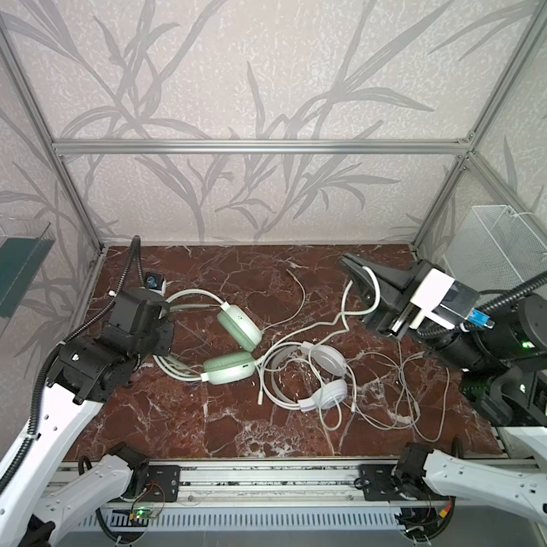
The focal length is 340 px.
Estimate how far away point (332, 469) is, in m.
0.785
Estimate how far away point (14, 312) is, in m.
0.661
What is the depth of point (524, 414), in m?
0.375
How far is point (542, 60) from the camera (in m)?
0.759
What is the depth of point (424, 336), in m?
0.396
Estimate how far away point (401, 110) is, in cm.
91.1
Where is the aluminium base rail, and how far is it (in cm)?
(332, 483), 76.7 cm
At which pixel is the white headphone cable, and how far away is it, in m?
(382, 391), 0.893 m
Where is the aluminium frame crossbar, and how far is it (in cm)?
(437, 147), 96.5 cm
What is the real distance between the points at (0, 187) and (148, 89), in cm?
43.2
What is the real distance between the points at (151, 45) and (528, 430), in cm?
99.1
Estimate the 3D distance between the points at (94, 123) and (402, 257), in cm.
109.2
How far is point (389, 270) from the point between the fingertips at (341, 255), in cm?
5.7
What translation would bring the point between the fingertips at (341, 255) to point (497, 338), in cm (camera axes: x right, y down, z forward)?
14.3, 8.8, -6.2
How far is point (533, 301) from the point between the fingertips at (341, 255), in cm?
19.4
